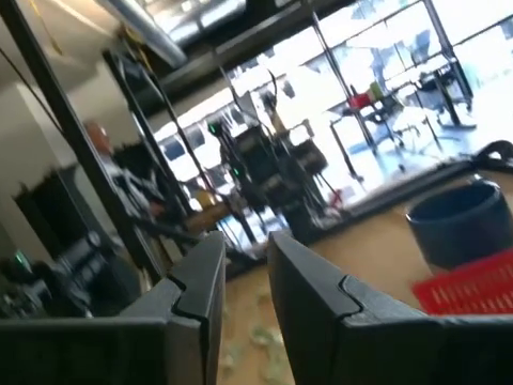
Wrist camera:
If we cropped this photo down to only its right half, would the dark blue mug still be in it? -> Yes.
If the image is split into two equal columns numbered 0 and 1 from the left, which holds the dark blue mug, column 0 or column 1? -> Column 1.
